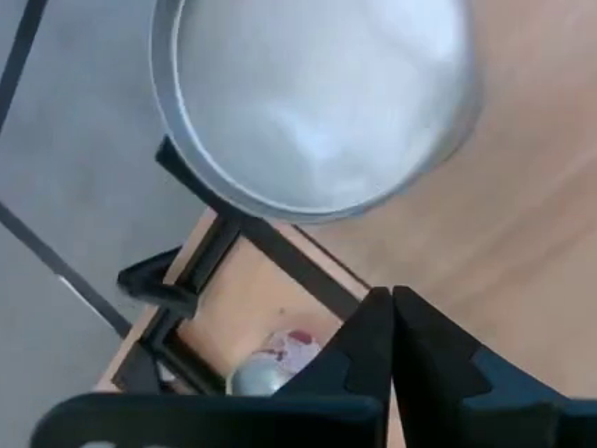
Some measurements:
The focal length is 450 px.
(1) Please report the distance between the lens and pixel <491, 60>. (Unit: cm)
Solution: ~16.0 cm
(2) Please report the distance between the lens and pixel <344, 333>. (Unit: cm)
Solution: ~7.8 cm
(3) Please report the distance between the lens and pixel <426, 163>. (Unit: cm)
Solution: ~16.7 cm
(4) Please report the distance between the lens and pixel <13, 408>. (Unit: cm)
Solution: ~203.3 cm
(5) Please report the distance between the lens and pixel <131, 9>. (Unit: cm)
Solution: ~138.3 cm
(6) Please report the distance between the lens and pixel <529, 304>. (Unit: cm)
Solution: ~17.0 cm
